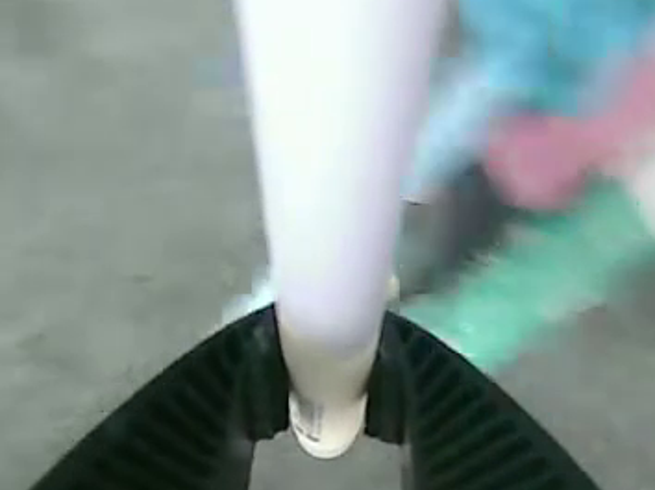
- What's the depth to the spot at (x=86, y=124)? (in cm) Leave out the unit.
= 18.3
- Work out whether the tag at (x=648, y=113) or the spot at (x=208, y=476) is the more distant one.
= tag at (x=648, y=113)
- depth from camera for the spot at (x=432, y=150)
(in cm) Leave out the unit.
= 16.9
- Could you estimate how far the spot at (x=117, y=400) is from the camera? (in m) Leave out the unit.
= 0.206
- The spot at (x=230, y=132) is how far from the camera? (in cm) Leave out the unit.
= 18.0
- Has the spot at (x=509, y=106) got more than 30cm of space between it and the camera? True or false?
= False
